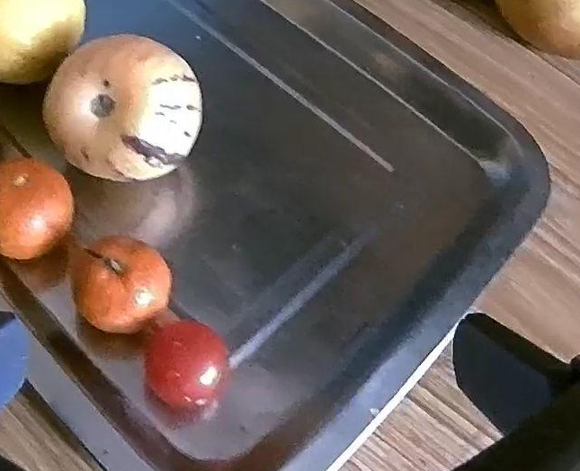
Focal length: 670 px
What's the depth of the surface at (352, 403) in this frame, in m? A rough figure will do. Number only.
0.19
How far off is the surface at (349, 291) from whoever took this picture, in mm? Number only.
228
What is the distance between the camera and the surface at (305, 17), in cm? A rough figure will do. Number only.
29
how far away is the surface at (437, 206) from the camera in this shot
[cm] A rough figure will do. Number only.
25
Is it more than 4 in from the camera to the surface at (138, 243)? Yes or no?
yes
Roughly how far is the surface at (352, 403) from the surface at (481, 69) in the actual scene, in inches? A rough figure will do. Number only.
7
